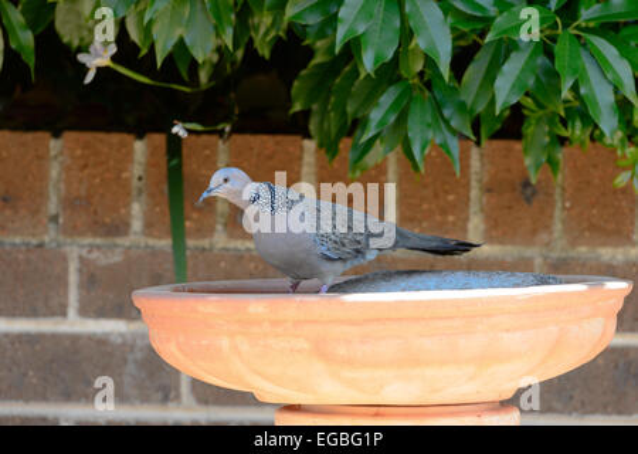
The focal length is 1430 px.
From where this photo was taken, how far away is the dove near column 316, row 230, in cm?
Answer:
135.3 centimeters
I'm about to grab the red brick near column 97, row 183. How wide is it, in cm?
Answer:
8.1 centimeters
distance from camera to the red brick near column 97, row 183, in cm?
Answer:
176.2 centimeters
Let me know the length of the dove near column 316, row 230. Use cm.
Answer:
26.2 centimeters
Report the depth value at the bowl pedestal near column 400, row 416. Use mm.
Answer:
1279 millimeters
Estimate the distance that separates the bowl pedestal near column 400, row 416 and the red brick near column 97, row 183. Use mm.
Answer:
635 millimeters
